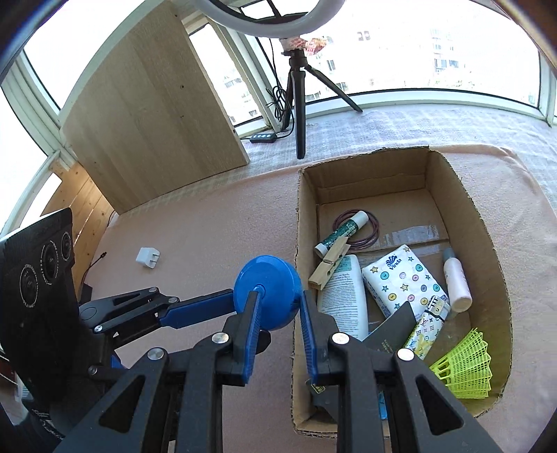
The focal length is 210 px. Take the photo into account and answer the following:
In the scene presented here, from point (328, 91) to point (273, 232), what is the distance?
371 mm

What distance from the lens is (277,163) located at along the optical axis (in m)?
0.37

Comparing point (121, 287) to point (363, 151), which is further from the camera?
point (121, 287)

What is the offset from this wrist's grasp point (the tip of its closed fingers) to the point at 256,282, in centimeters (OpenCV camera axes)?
(-1.5, -1.2, 0.1)

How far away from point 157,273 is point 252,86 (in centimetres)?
40.9

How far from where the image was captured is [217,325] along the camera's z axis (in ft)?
0.80

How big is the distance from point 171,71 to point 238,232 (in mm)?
334

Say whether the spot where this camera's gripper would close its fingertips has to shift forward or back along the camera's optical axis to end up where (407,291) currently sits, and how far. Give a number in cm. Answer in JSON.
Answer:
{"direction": "forward", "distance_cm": 2.4}

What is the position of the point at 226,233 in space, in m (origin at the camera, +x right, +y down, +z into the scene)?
(-0.081, -0.012, 0.322)

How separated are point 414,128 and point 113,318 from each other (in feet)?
1.61

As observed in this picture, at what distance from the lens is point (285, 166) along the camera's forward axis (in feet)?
1.18

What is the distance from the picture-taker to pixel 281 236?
0.28 metres

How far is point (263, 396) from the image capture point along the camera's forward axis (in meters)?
0.18

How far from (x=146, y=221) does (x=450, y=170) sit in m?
0.61

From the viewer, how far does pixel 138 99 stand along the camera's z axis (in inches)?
11.97

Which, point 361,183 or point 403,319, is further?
point 361,183

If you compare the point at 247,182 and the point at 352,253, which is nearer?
the point at 352,253

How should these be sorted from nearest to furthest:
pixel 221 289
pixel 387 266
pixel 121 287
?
pixel 387 266 < pixel 221 289 < pixel 121 287

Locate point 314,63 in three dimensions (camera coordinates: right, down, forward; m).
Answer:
(0.077, -0.393, 0.347)

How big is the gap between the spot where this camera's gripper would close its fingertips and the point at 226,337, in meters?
0.06

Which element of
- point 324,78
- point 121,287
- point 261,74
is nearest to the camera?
point 324,78

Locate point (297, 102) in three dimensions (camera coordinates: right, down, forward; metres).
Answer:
(0.029, -0.232, 0.303)

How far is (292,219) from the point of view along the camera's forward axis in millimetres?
289

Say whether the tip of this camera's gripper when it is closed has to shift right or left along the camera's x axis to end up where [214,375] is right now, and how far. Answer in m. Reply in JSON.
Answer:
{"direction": "left", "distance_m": 0.023}

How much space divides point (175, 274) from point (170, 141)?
283mm

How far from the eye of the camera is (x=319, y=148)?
356 millimetres

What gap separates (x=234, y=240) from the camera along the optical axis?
30.9cm
